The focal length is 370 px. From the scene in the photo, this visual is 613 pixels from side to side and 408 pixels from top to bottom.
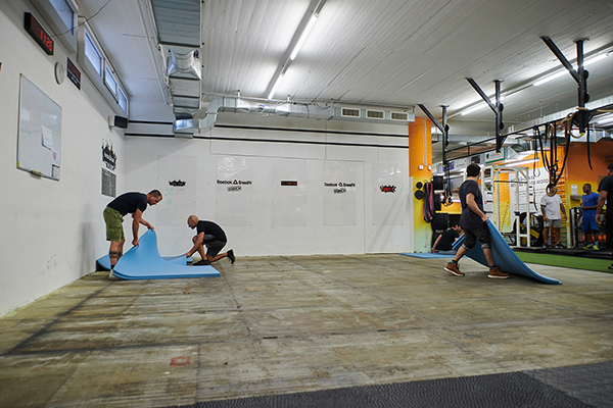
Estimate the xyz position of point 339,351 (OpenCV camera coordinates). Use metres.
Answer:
(0.20, 0.88, 2.19)

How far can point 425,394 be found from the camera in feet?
5.36

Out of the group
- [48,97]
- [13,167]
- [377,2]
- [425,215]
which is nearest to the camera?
[13,167]

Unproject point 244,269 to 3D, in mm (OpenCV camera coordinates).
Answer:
(-1038, 1107, 6156)

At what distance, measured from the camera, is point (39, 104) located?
367 centimetres

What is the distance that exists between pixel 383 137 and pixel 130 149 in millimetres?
6221

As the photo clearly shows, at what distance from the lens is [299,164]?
915 cm

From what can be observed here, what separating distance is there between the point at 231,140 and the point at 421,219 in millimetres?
5354

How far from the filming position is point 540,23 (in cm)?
527

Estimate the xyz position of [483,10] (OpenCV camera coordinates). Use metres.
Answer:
(2.39, -2.61, 4.95)

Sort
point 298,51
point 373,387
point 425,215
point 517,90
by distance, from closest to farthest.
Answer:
point 373,387 → point 298,51 → point 517,90 → point 425,215

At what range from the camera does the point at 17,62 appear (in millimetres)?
3229

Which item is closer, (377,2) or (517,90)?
(377,2)

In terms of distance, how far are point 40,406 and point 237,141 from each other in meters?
7.64

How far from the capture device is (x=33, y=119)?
354 centimetres

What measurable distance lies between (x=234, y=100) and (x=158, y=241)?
3.50 metres

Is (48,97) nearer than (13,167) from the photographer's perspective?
No

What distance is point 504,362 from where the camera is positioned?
2004mm

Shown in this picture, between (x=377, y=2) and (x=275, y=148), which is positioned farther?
(x=275, y=148)

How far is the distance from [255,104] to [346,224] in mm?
3717

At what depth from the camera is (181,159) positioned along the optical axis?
8.38m

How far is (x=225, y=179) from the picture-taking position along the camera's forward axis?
8.59 meters

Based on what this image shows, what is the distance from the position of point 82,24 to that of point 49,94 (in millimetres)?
1405
